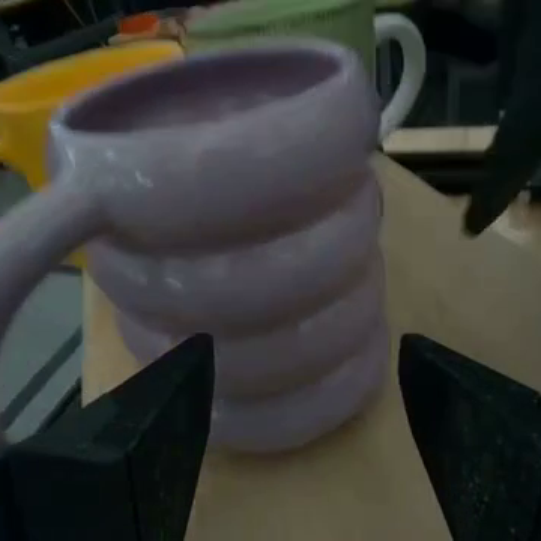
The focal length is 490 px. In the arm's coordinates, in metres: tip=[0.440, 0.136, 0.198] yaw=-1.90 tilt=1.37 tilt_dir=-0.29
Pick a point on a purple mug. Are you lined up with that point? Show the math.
Purple mug: at (236, 257)
Going straight down, the gripper lands at: (315, 359)
Offset right in the image ≈ -0.013 m
Offset up in the image ≈ 0.005 m
Image right, in the arm's axes = (cos(yaw), sin(yaw)) = (cos(-1.90), sin(-1.90)) = (-0.323, -0.946)
Image up, in the arm's axes = (-sin(yaw), cos(yaw)) = (0.946, -0.323)
Move = offset right · image right + offset up · image up = -0.013 · (-0.323, -0.946) + 0.005 · (0.946, -0.323) = (0.009, 0.011) m
Goal = tip + move = (0.440, 0.136) + (0.009, 0.011) = (0.449, 0.147) m
Distance to move = √(0.009² + 0.011²) = 0.014 m
Lined up (within 0.02 m)? 0.014 < 0.02, so yes
